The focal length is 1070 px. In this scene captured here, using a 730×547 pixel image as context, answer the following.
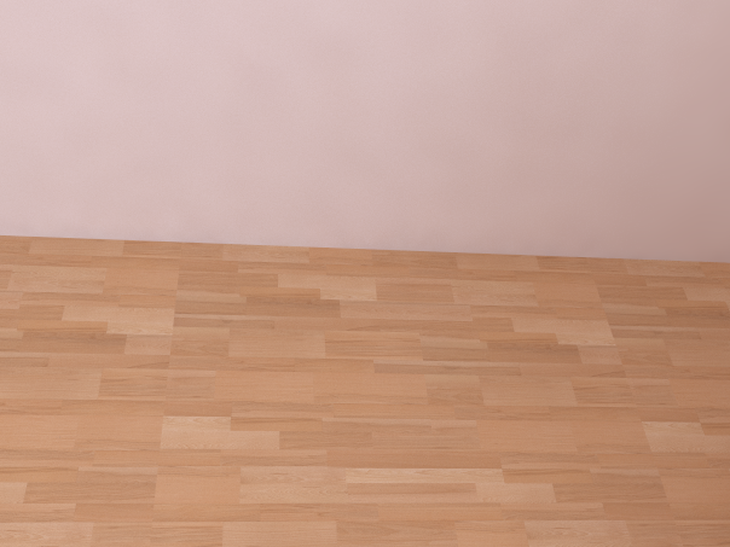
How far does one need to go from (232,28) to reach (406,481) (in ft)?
2.63

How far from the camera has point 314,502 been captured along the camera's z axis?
1645 mm

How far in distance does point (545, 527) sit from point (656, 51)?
2.81ft

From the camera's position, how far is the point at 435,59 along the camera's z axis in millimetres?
1873

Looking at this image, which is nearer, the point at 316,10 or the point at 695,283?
the point at 316,10

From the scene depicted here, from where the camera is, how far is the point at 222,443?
5.64ft

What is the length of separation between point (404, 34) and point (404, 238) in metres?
0.44

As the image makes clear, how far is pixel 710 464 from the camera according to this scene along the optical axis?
1775 mm

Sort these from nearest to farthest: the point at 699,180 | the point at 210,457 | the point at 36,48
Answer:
the point at 210,457, the point at 36,48, the point at 699,180

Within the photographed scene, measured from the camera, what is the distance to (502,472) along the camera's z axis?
1723mm

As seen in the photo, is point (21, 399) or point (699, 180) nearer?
point (21, 399)

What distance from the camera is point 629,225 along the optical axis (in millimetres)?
2136

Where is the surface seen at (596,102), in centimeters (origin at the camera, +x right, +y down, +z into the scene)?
(42, -31, 195)

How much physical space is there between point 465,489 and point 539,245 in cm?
65

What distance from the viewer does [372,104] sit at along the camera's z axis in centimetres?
192

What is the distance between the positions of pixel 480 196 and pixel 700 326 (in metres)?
0.50

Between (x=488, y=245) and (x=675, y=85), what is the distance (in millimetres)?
479

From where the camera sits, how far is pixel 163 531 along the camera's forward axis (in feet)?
5.19

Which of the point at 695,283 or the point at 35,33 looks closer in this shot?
the point at 35,33

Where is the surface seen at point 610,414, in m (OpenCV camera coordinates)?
(0.43, 0.25, 1.84)

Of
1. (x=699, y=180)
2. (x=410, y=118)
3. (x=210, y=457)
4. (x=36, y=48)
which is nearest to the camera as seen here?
(x=210, y=457)

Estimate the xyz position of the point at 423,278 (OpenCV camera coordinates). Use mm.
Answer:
(115, 10, 2085)

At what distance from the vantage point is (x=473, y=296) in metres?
2.05
